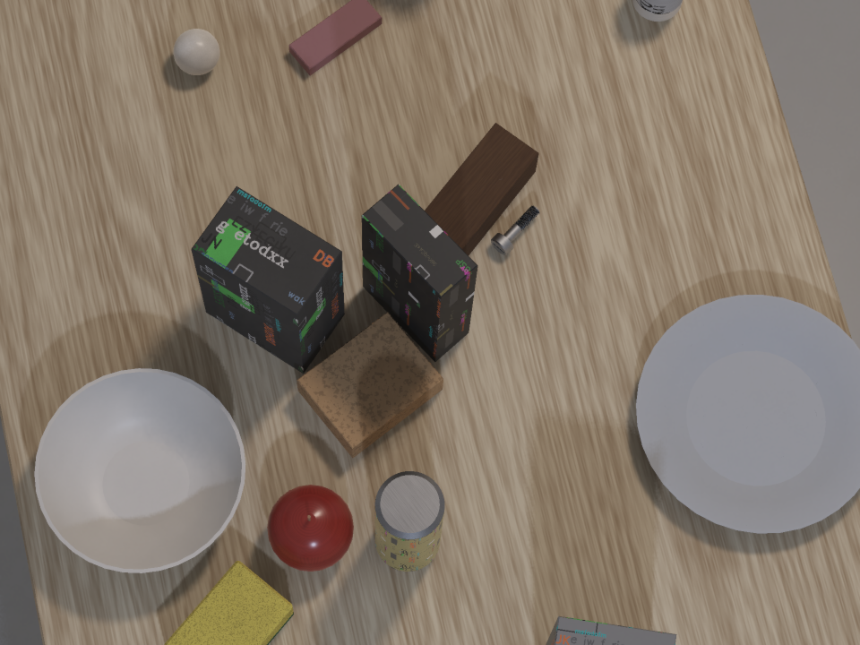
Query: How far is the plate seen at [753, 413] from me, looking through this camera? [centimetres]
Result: 187
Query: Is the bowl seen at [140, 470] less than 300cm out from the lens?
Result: Yep
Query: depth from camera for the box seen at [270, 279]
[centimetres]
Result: 172
